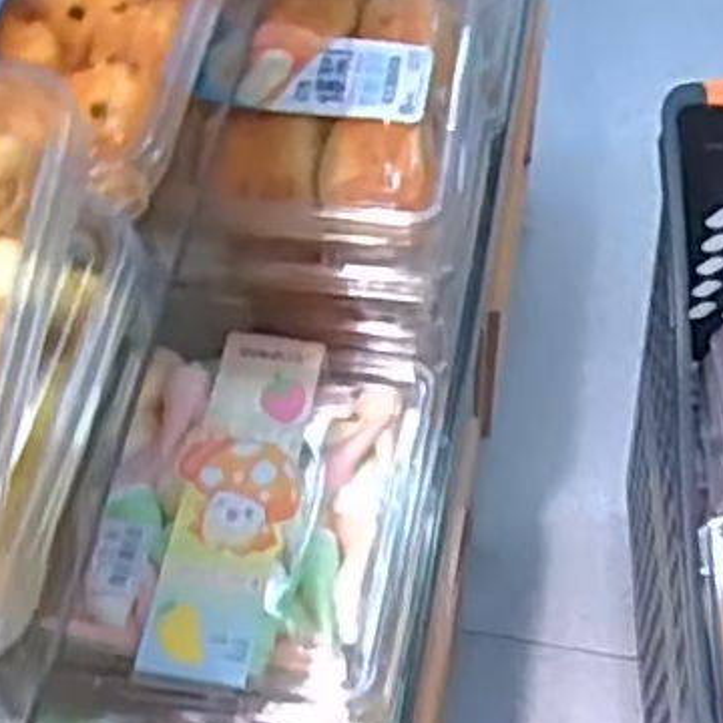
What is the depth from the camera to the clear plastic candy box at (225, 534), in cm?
69.3
